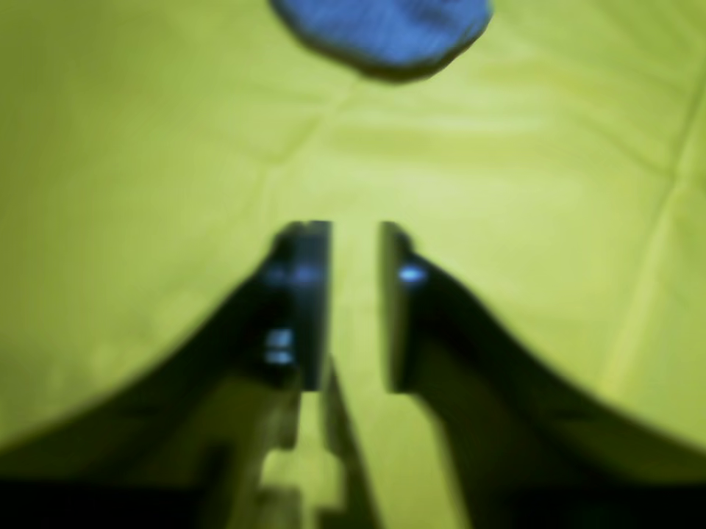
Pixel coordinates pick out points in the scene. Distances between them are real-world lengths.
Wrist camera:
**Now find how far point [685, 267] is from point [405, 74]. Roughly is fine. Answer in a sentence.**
That's roughly 26 cm.

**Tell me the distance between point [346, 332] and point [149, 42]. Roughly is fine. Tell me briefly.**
About 21 cm.

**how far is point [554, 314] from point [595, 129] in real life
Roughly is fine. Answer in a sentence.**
It's about 16 cm.

